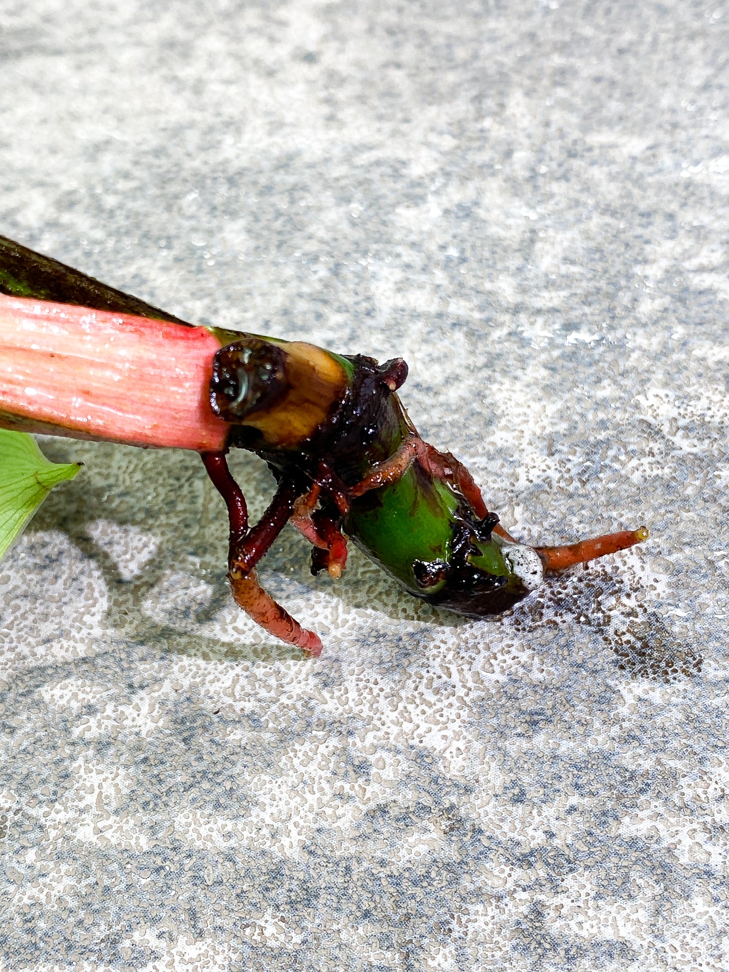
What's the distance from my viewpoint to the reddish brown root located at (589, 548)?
22.2 cm
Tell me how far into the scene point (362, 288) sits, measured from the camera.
26.8 cm
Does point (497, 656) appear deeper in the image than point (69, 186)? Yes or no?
no
